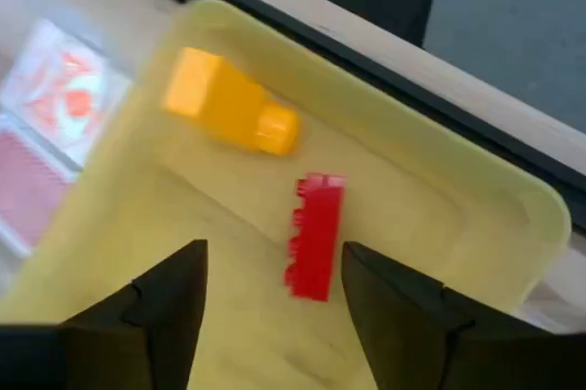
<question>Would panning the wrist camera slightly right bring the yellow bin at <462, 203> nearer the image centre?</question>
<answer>Yes.</answer>
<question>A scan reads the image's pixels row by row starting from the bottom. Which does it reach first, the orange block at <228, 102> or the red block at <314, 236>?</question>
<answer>The red block.</answer>
